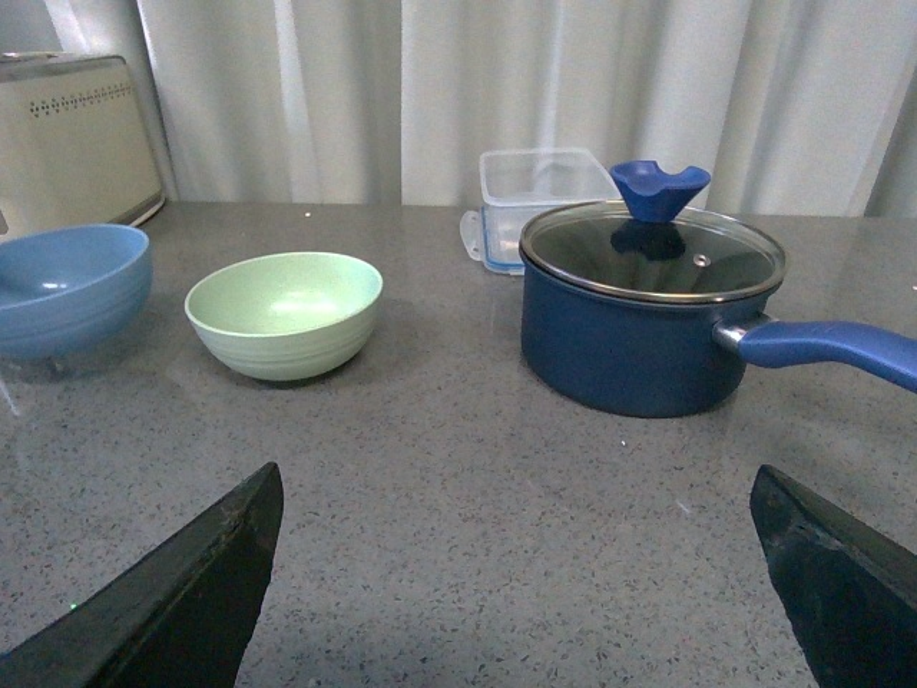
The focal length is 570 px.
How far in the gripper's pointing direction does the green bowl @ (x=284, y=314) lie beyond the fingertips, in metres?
0.330 metres
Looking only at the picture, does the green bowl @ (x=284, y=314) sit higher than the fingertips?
yes
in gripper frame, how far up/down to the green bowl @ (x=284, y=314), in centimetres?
down: 13.2 centimetres
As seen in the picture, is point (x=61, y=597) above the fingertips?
no
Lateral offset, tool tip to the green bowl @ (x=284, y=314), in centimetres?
left: 14.8 centimetres
